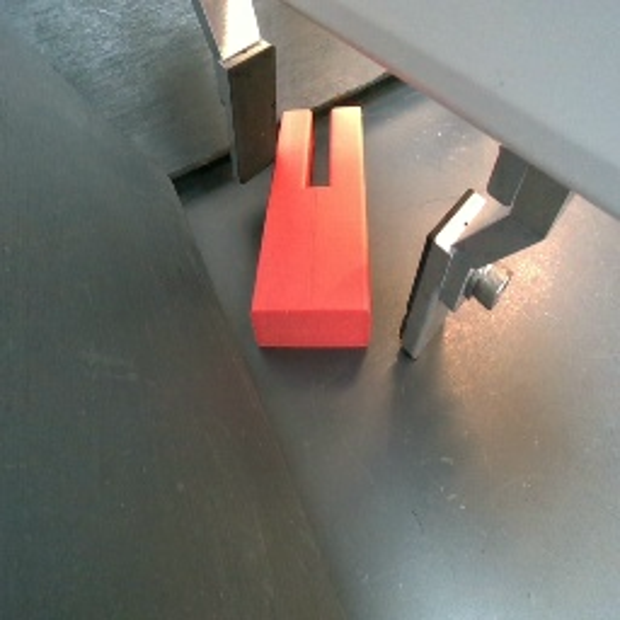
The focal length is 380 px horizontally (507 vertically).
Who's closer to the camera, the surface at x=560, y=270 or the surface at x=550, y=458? surface at x=550, y=458
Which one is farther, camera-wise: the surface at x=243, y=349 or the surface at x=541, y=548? surface at x=243, y=349
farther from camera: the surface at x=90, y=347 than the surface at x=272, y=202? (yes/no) No.
